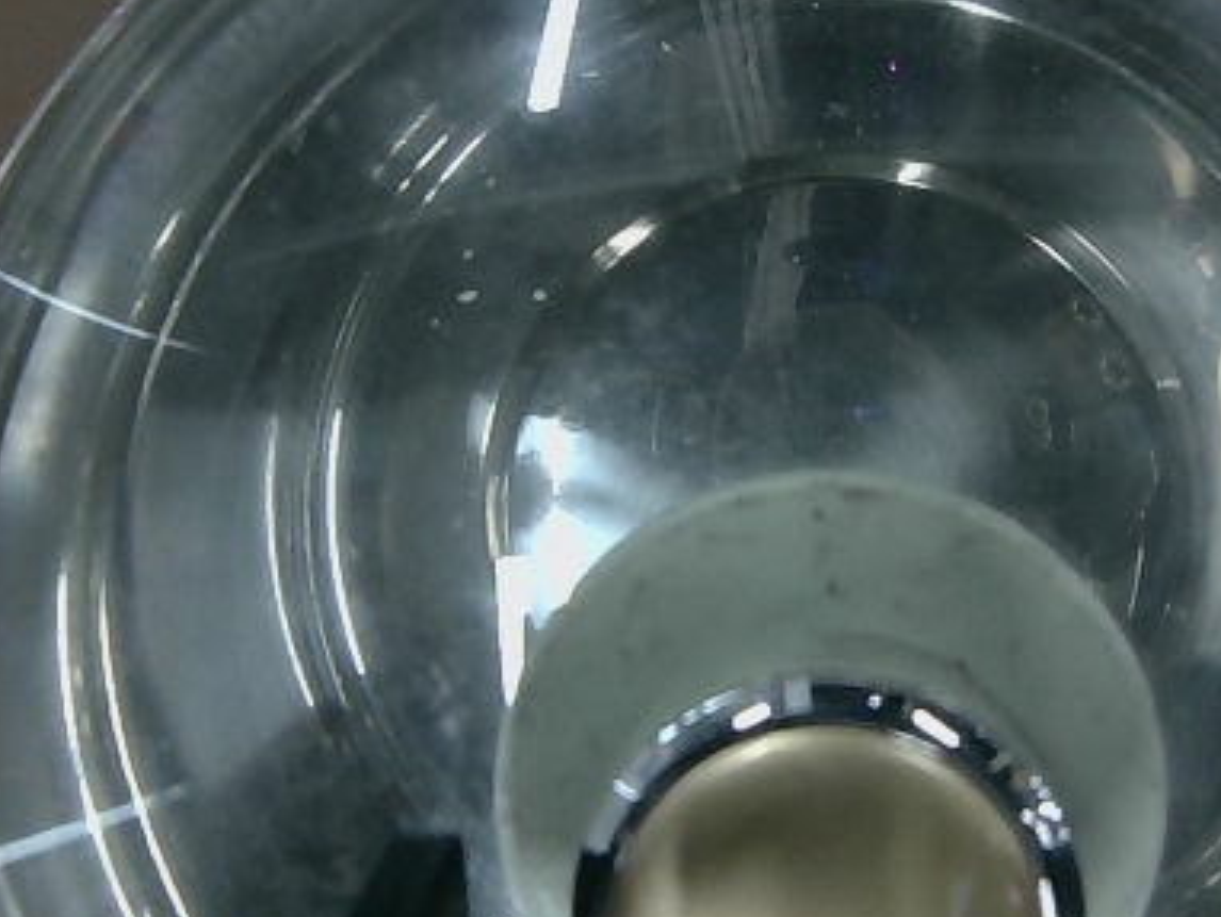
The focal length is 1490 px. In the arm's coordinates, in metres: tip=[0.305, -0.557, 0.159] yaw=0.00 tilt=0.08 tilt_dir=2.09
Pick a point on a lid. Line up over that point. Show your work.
Lid: at (1072, 81)
Spot straight below the gripper: (908, 857)
Error right in the image: about 0.030 m
Error up in the image: about 0.092 m
Image right, in the arm's axes = (cos(yaw), sin(yaw)) = (cos(0.00), sin(0.00)) = (1.000, 0.000)
Image up, in the arm's axes = (-sin(yaw), cos(yaw)) = (0.000, 1.000)
Move = error right * image right + error up * image up = 0.030 * (1.000, 0.000) + 0.092 * (0.000, 1.000) = (0.030, 0.092) m
New position = tip + move = (0.305, -0.557) + (0.030, 0.092) = (0.335, -0.465) m
Length of the move = sqrt(0.030^2 + 0.092^2) = 0.097 m
Already lined up (within 0.02 m)? 0.097 >= 0.02, so no
